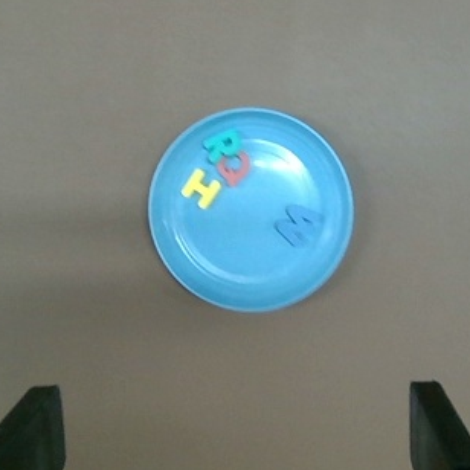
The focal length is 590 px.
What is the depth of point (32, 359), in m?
0.603
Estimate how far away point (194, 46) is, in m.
0.587
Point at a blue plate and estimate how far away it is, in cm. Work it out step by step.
Location: (251, 203)
Edge pixels: (148, 209), (353, 209)
Apparent size = 353 - 148 = 205 px
True size: about 19.7 cm
Distance from the camera = focal length * true size / apparent size = 590 * 19.7 / 205 = 56.7 cm
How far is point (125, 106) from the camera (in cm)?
59.1
